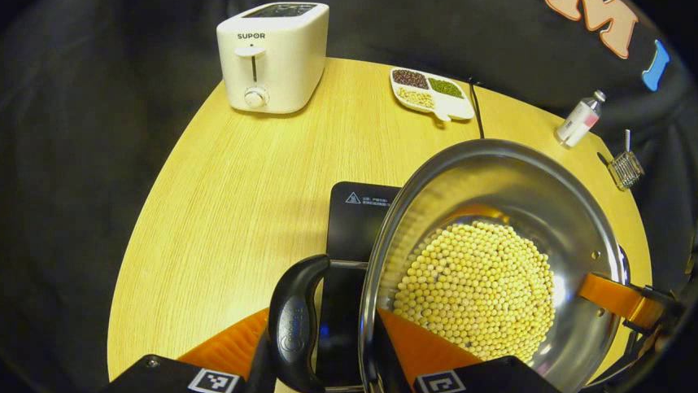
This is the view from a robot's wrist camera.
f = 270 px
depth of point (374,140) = 34.3 centimeters
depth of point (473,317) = 16.6 centimeters
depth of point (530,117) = 49.9 centimeters
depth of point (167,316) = 16.9 centimeters
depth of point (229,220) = 23.8 centimeters
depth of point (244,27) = 21.5 centimeters
